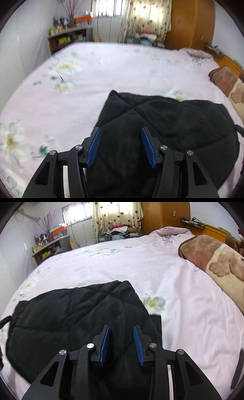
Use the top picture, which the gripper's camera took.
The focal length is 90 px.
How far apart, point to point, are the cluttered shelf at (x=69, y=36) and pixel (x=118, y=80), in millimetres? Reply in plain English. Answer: Measured in 3D, the distance from the cluttered shelf at (x=69, y=36) to pixel (x=118, y=80) is 1482 millimetres.
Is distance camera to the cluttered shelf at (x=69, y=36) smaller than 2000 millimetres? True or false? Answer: True
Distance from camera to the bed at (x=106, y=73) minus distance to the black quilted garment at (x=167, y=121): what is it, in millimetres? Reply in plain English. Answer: Measured from the camera, the bed at (x=106, y=73) sits behind the black quilted garment at (x=167, y=121) by 217 millimetres.
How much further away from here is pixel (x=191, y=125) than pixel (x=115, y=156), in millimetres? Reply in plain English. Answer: Pixel (x=191, y=125) is more remote from the camera than pixel (x=115, y=156) by 29 millimetres.
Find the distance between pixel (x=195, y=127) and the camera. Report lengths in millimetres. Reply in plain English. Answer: Pixel (x=195, y=127) lies at roughly 137 millimetres from the camera.
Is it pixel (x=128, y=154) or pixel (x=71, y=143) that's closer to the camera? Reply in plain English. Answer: Looking at pixel (x=128, y=154) and pixel (x=71, y=143), what sits nearer the lens is pixel (x=128, y=154).
